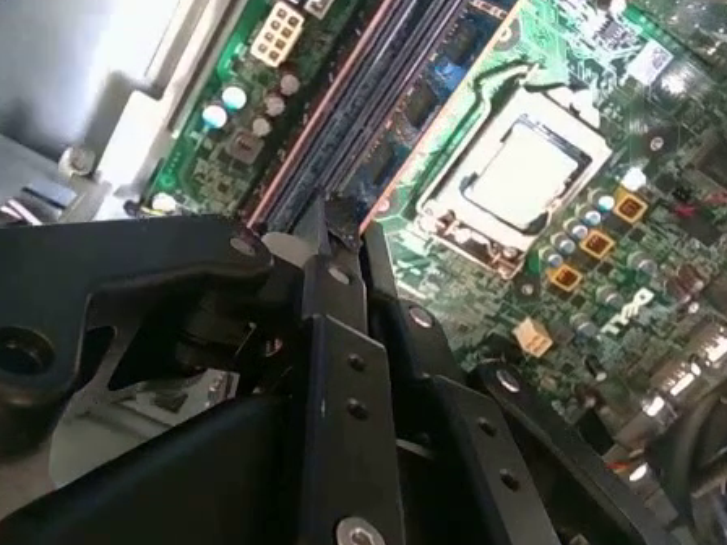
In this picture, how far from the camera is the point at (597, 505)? 0.095 metres
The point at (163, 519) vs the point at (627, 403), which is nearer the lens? the point at (163, 519)
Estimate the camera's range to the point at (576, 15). 0.225 metres
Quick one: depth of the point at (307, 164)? 0.223 metres
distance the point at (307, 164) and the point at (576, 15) 0.106 metres
